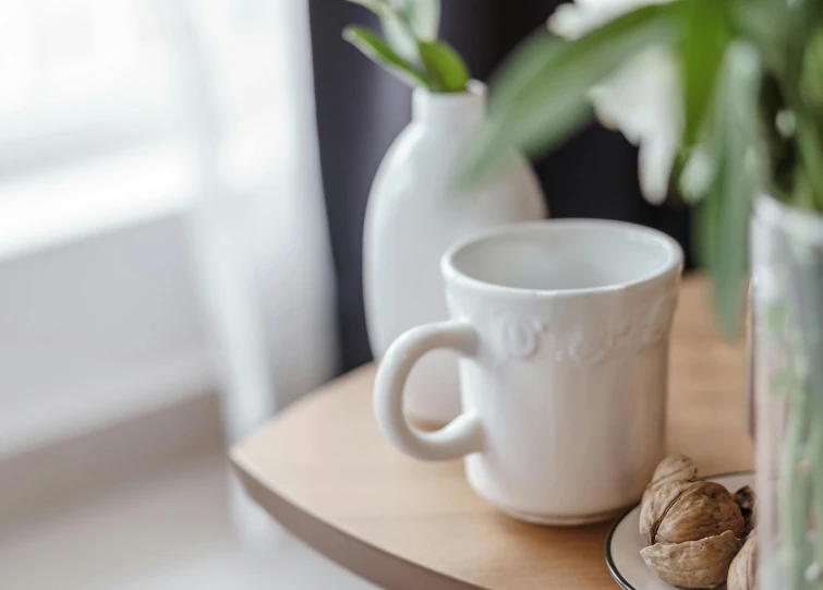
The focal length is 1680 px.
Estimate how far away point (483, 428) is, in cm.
64.2
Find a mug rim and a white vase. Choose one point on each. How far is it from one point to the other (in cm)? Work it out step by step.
Mug rim: pixel (547, 226), depth ≈ 69.8 cm
White vase: pixel (428, 232), depth ≈ 72.5 cm
Difference across the image ≈ 4.9 cm
Depth difference = 72.5 - 69.8 = 2.7 cm
Distance = √(difference across the image² + depth difference²) = √(4.9² + 2.7²) = 5.6 cm
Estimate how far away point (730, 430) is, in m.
0.723
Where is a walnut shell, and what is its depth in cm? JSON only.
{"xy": [693, 561], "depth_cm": 57.4}
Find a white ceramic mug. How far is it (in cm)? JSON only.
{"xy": [548, 365], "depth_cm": 61.9}
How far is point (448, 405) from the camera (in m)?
0.741
